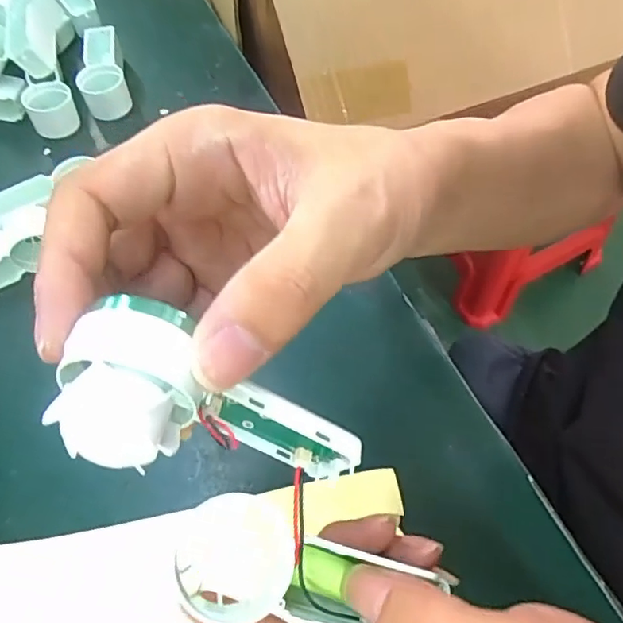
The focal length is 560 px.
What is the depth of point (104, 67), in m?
0.51
